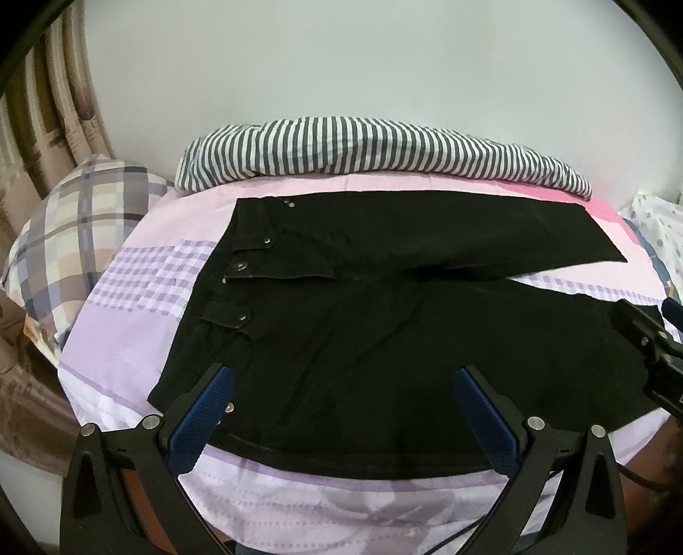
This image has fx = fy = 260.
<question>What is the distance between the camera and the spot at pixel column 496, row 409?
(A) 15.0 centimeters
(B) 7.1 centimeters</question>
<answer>B</answer>
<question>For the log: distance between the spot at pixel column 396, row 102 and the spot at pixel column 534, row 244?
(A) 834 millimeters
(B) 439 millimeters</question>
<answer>B</answer>
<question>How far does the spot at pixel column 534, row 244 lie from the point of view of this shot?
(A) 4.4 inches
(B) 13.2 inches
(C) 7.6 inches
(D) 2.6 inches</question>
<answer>B</answer>
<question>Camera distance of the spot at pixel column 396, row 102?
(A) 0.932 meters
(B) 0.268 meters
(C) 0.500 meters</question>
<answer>C</answer>
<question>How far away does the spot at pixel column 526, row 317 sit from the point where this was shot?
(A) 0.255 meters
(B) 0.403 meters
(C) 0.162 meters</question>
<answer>A</answer>
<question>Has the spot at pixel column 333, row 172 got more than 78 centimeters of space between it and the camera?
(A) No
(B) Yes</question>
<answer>A</answer>
